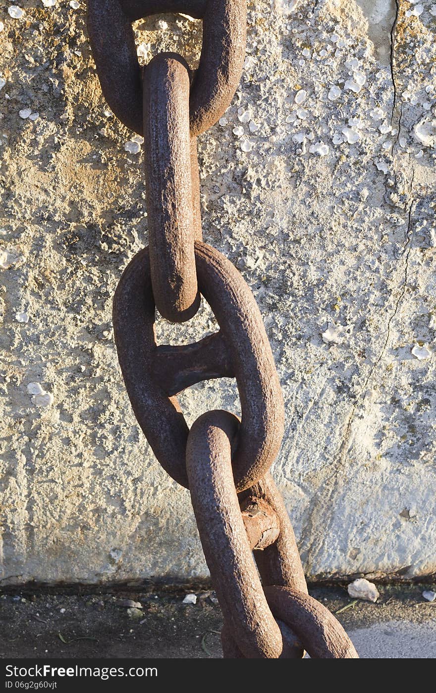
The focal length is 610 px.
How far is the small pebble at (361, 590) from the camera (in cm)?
145.8
